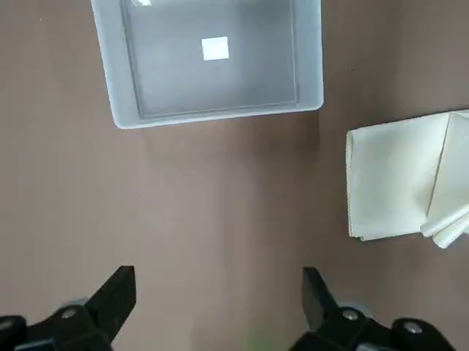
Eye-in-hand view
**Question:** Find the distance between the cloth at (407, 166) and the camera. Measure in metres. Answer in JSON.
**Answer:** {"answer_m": 0.559}

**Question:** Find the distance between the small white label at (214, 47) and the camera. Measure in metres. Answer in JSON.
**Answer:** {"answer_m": 0.508}

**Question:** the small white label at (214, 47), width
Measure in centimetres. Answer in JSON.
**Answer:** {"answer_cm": 4.6}

